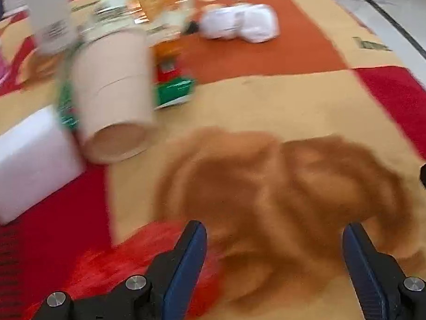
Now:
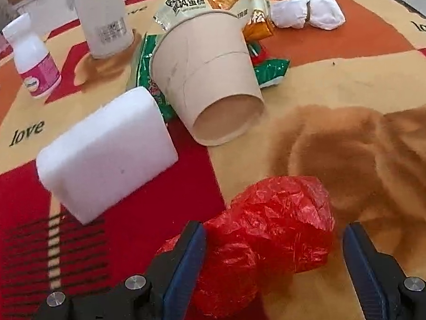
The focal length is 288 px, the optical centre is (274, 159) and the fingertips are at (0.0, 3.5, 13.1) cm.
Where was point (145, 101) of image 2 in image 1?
[49, 123]
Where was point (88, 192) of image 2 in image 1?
[7, 197]
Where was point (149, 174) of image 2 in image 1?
[55, 185]
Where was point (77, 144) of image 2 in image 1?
out of view
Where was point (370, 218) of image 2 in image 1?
[238, 252]
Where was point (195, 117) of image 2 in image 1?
[87, 141]
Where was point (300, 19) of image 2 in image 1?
[227, 31]
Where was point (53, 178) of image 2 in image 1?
out of view
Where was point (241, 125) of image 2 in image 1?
[138, 145]
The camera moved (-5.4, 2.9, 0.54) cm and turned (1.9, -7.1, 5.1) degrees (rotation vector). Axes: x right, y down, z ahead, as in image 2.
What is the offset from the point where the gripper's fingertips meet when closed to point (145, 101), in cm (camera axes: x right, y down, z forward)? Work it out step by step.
Same point in image 1: (49, 123)
Lens distortion: significant, but it mostly cancels in the depth
Corrected for the turn = (49, 123) rotated by (-1.9, 7.1, -5.1) degrees = (100, 152)
Parallax in y = 152 − 101 = 51 px
Pixels from centre = 152 − 159 = -7 px
Depth = (focal length × move down − pixels from centre × move ahead) ÷ parallax = (288 × 2.9 − (-7) × 0.54) ÷ 51 = (835.2 − (-3.78)) ÷ 51 = 838.98 ÷ 51 = 16.5 cm
Right of the camera ≈ -8.1 cm
Down from the camera ≈ -3.6 cm
Offset = (right, down, depth) − fingertips = (-8.1, -3.6, 16.5) − (0.0, 3.5, 13.1) = (-8.1, -7.1, 3.4) cm
If I closed now, would that point be between the fingertips? no
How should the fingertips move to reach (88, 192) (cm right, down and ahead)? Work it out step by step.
Same point in image 1: (7, 197)
Lens distortion: too large to triangulate
Estimated depth ≈ 15.2 cm
Right of the camera ≈ -11.6 cm
Down from the camera ≈ 2.1 cm
Offset = (right, down, depth) − fingertips = (-11.6, 2.1, 15.2) − (0.0, 3.5, 13.1) = (-11.6, -1.4, 2.1) cm
If I closed now, would that point be between the fingertips? no
